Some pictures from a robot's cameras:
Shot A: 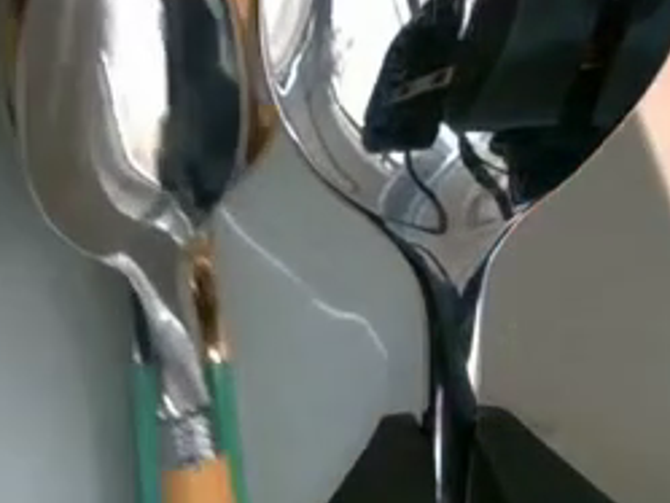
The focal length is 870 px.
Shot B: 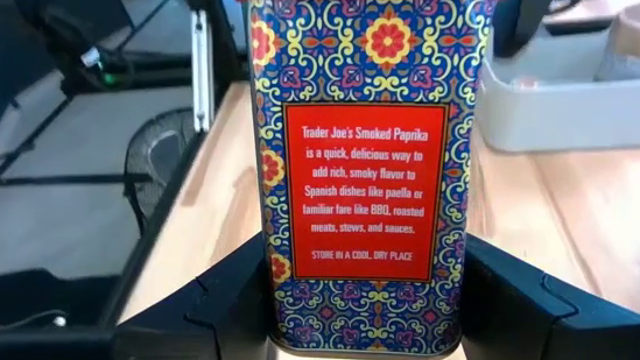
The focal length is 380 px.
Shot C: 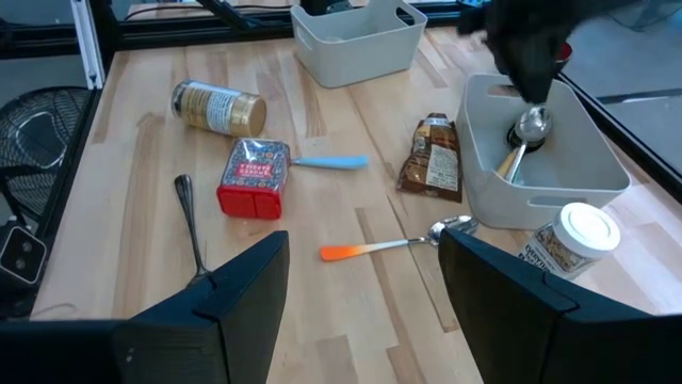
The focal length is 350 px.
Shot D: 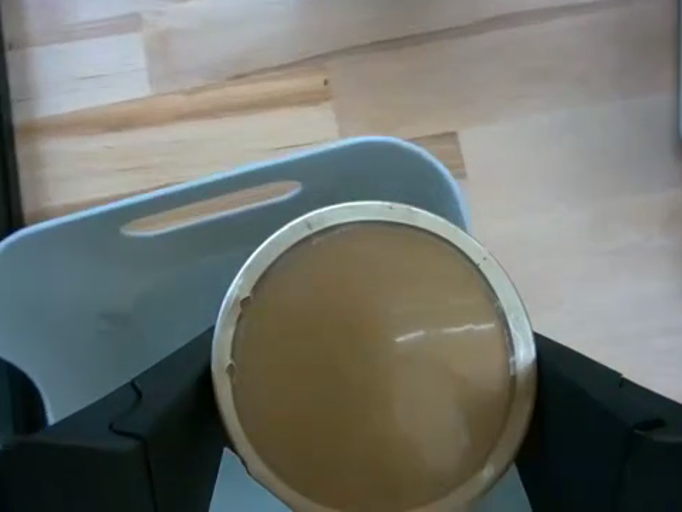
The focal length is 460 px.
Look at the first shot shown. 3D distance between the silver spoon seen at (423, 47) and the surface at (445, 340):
0.033 m
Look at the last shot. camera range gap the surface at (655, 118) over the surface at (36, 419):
0.031 m
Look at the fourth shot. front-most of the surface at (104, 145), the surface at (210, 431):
the surface at (210, 431)
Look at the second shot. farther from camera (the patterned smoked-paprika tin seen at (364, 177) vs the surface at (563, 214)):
the surface at (563, 214)
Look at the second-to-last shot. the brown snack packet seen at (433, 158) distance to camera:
0.445 m
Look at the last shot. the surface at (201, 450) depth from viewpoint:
0.079 m
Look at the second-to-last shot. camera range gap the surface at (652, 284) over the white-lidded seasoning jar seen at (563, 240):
0.085 m
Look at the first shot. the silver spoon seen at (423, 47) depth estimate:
0.096 m
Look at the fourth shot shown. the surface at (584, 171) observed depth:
0.212 m
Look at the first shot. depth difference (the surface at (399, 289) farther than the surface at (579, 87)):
0.104 m
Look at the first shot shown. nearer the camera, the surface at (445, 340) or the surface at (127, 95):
the surface at (445, 340)
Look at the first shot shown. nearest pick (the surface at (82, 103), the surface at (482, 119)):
the surface at (482, 119)
